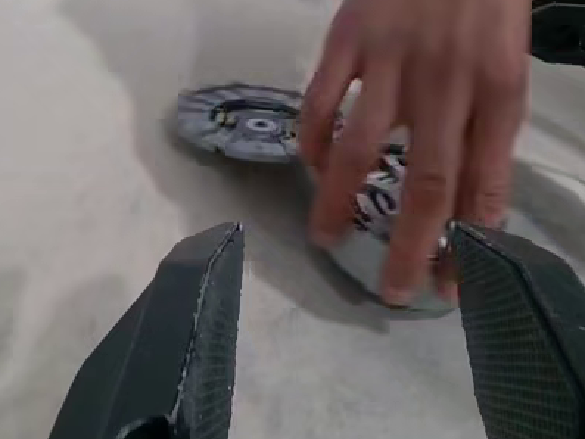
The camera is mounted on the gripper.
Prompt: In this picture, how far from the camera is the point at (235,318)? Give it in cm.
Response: 10.1

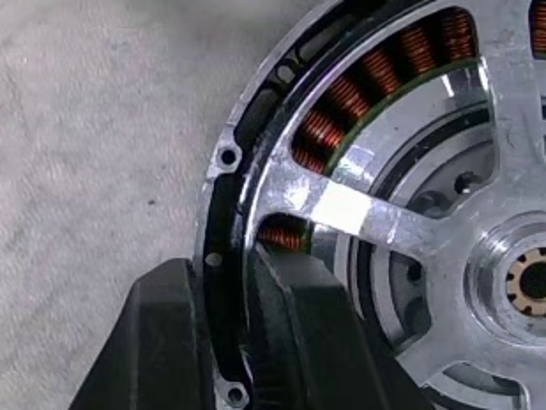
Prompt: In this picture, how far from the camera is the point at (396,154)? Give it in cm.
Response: 11.4

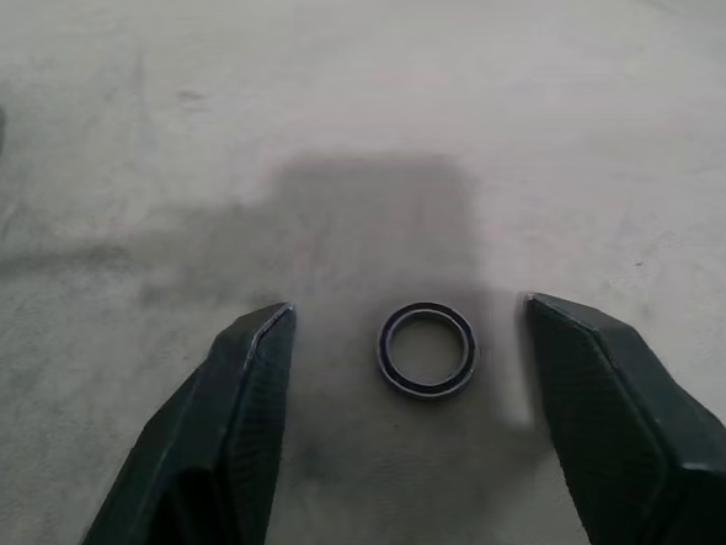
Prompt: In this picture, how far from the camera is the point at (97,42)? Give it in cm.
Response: 15.1

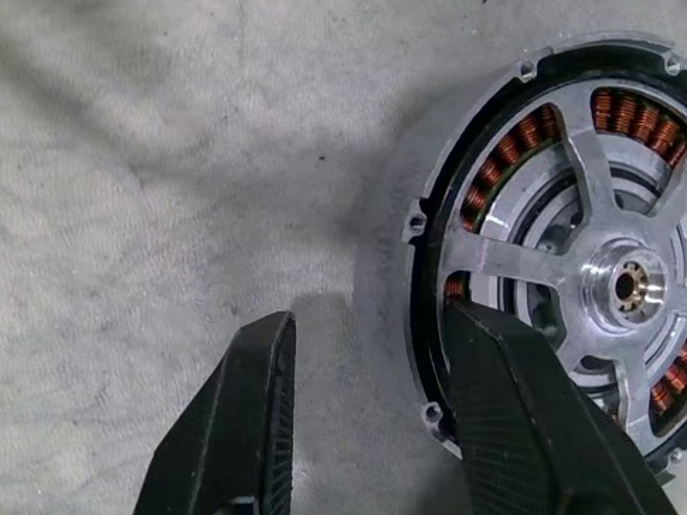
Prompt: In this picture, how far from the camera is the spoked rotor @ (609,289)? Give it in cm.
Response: 10.8

